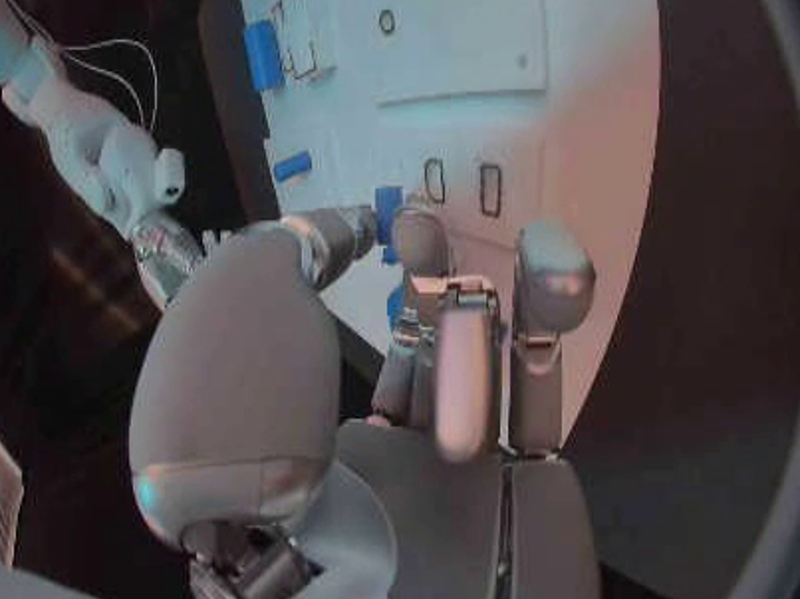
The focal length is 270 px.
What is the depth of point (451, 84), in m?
0.127
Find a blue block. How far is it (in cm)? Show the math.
Pixel: (261, 40)
Edge pixels: (256, 22), (270, 88)
Size in the image = √((270 - 256)² + (88 - 22)²) = 67 px
Actual size ≈ 6.1 cm
Depth = focal length × actual size / size in the image = 270 × 6.1 / 67 = 24.6 cm
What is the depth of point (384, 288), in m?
0.268
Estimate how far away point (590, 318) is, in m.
0.120
